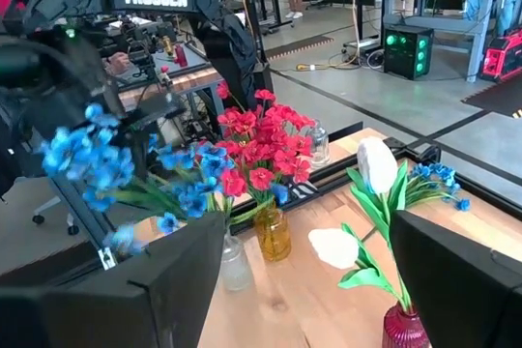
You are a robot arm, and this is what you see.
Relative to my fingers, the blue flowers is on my left.
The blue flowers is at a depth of 30.0 centimeters.
